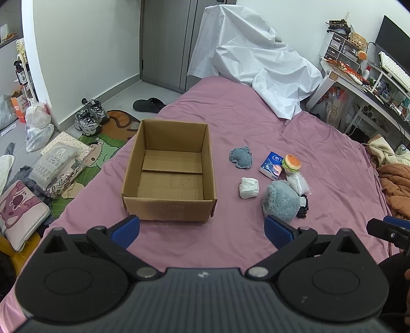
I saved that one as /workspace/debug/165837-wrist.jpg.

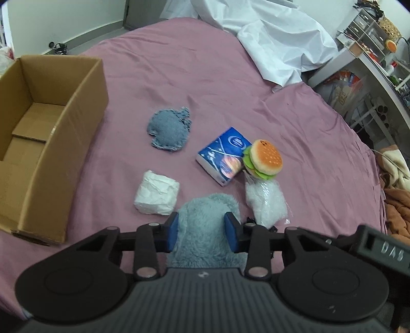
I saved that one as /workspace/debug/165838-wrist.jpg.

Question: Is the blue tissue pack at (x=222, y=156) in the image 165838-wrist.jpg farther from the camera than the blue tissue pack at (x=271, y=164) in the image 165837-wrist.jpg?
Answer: no

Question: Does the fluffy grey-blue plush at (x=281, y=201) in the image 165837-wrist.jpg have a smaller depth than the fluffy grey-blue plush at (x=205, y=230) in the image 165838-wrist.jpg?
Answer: no

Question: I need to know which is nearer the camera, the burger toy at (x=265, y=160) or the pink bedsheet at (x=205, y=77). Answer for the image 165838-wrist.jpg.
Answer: the burger toy

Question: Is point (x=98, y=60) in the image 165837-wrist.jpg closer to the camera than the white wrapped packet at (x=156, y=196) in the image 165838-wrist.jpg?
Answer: no

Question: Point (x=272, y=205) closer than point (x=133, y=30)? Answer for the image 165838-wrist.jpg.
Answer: yes

